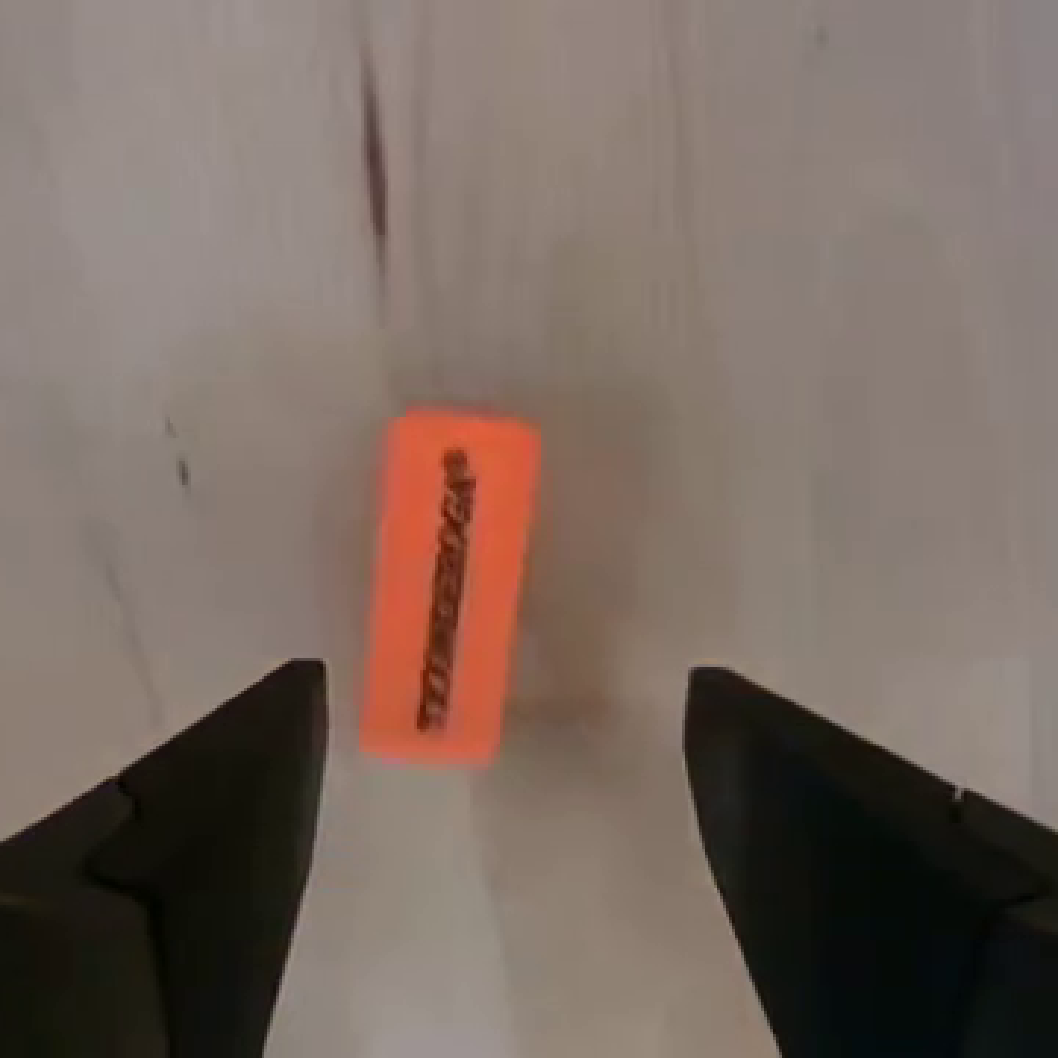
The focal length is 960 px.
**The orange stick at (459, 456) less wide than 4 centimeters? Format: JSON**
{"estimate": true}

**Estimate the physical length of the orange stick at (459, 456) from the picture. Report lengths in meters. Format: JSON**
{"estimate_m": 0.052}

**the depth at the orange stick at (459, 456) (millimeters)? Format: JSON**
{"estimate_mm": 135}

